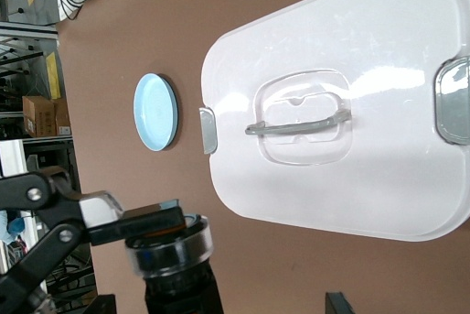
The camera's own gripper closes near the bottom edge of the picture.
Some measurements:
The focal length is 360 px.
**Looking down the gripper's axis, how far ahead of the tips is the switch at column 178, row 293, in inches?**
1.0

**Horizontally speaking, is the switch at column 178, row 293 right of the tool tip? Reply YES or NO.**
NO

